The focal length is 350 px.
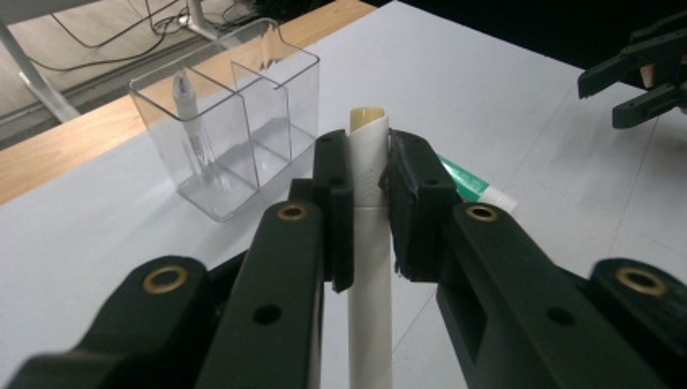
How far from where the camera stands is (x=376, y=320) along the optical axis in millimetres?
115

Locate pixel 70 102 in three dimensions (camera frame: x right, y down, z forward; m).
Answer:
(-1.053, -0.352, 1.349)

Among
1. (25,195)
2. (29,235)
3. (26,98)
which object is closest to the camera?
(29,235)

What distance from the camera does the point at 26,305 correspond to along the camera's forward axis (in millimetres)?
224

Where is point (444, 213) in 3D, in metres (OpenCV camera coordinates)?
(0.024, 0.005, 0.083)

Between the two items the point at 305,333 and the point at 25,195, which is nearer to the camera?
the point at 305,333

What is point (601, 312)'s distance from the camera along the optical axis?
0.198 feet

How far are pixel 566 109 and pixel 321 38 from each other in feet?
1.11

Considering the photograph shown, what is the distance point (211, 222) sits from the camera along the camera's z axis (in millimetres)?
274

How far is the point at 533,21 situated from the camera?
3.358 ft

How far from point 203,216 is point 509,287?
0.26 meters

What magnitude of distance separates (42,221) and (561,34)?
4.080ft

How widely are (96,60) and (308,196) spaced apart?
1922mm

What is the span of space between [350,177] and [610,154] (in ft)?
1.23

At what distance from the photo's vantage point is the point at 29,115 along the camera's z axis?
1272 mm

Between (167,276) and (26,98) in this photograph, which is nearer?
(167,276)

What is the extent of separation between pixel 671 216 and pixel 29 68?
181.6 cm

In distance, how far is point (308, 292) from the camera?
5.7 centimetres

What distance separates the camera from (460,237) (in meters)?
0.07

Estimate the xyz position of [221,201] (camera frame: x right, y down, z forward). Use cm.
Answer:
(-9.1, 0.6, 26.3)

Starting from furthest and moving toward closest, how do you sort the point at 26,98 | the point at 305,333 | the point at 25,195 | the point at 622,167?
1. the point at 26,98
2. the point at 622,167
3. the point at 25,195
4. the point at 305,333

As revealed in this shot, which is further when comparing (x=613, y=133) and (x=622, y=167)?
(x=613, y=133)

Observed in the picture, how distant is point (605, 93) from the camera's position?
0.43 m
